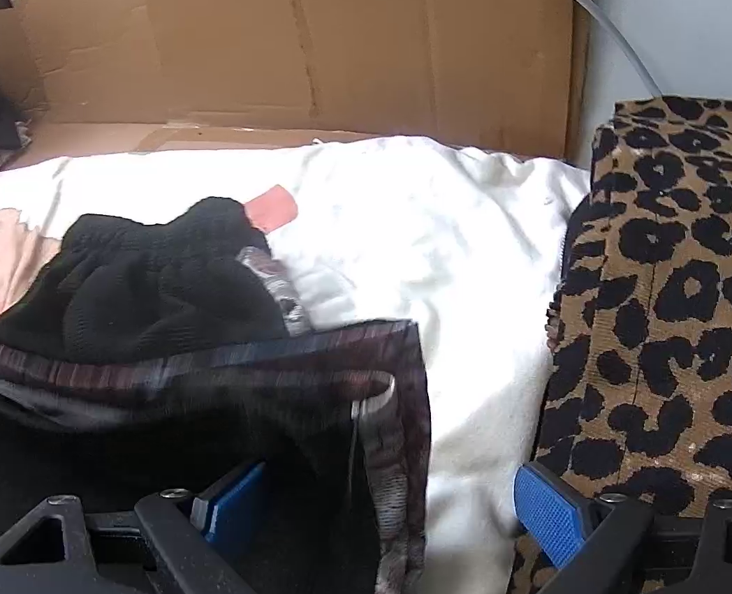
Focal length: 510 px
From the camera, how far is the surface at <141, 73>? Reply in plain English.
Seen from the camera, the surface at <141, 73> lies at a depth of 21.0 inches.
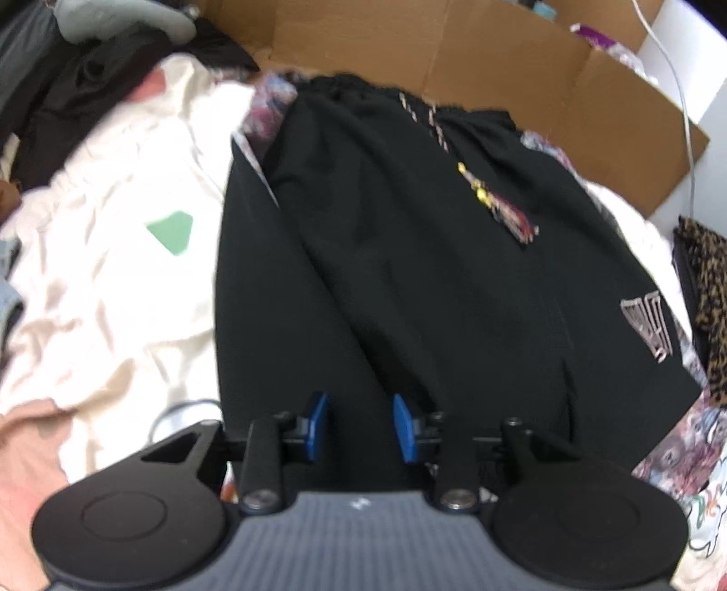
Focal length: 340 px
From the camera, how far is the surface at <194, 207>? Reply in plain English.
Seen from the camera, the surface at <194, 207> lies at a depth of 9.8 inches.
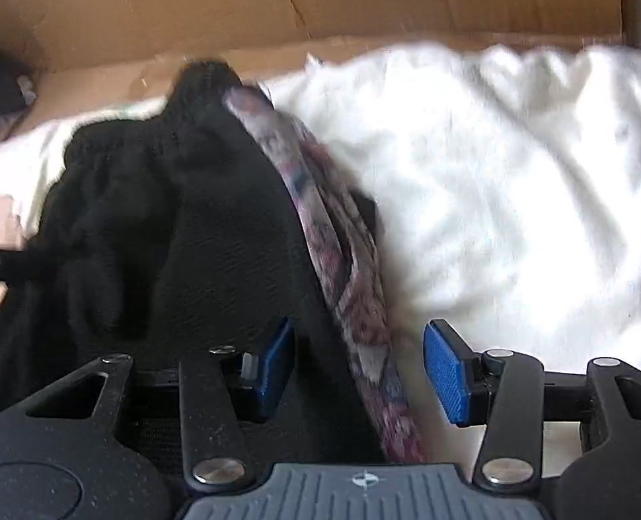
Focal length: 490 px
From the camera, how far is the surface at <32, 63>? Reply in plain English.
Seen from the camera, the surface at <32, 63> lies at a depth of 25.5 inches.
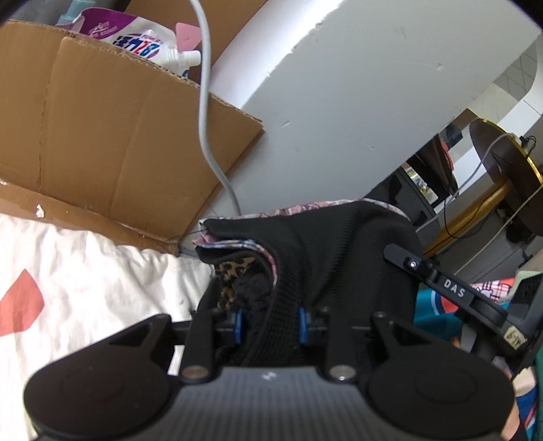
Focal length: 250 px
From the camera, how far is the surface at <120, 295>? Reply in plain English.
Seen from the camera, the surface at <120, 295> lies at a depth of 8.8 inches.
